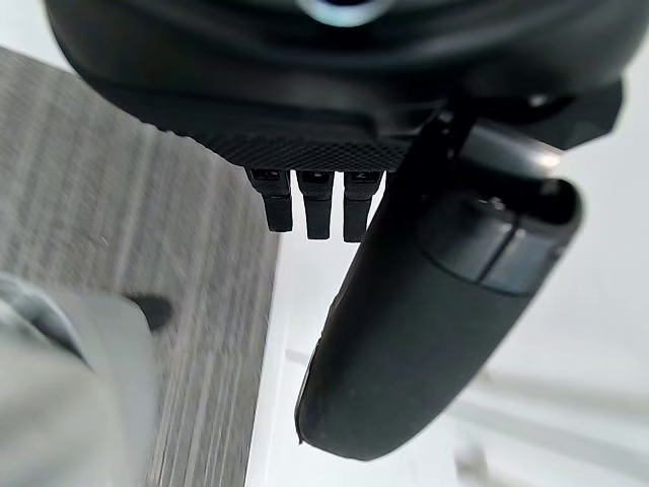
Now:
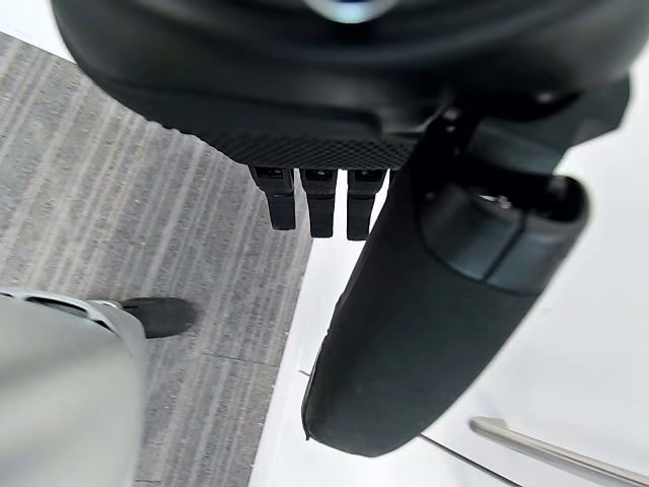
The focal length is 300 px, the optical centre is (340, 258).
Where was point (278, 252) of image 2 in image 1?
[248, 238]
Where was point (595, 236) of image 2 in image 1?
hidden
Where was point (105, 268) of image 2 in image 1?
[68, 270]
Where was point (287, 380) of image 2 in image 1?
[275, 366]
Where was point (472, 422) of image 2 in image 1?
hidden
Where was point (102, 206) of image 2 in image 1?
[54, 204]
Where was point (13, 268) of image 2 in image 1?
out of view
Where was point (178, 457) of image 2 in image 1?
[172, 452]
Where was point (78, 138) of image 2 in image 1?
[17, 131]
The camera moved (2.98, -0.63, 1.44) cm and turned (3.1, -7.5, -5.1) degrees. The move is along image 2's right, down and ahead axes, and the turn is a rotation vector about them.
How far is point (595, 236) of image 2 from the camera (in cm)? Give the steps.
In image 1: hidden, so can't triangulate
Estimated depth ≈ 18.4 cm
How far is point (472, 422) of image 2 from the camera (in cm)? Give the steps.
In image 1: hidden, so can't triangulate
Estimated depth ≈ 21.0 cm
